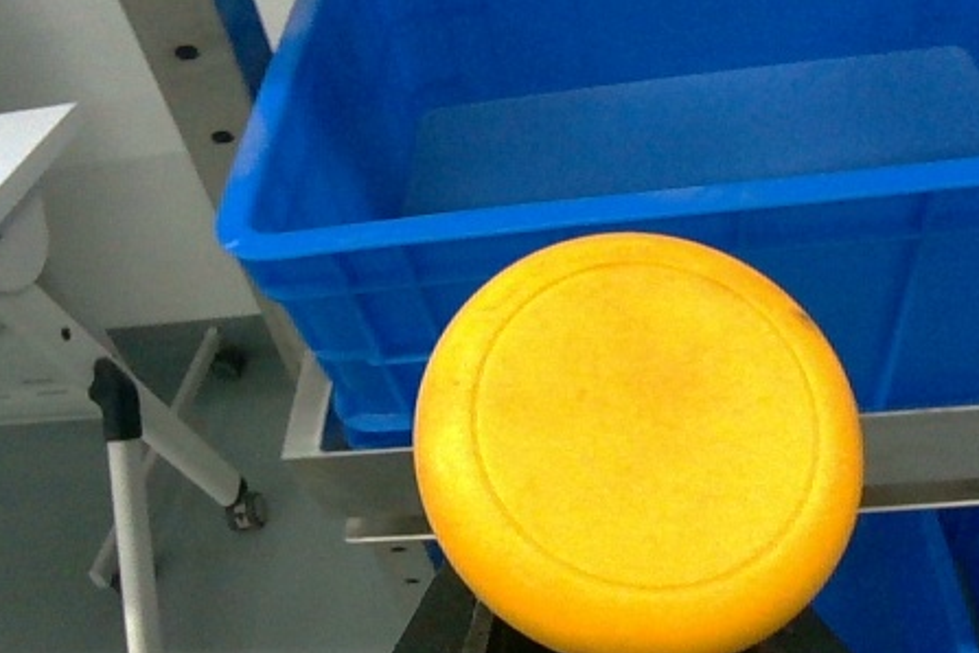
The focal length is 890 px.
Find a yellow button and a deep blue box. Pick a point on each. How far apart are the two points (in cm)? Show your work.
Yellow button: pixel (640, 432), depth ≈ 7.1 cm
Deep blue box: pixel (916, 601), depth ≈ 79.9 cm
Difference in the image plane ≈ 41.2 cm
Depth difference = 79.9 − 7.1 = 72.8 cm
Total distance = √(difference in the image plane² + depth difference²) = √(41.2² + 72.8²) = 83.6 cm
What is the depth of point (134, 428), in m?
1.068
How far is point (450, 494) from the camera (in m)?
0.070
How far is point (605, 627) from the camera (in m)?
0.066
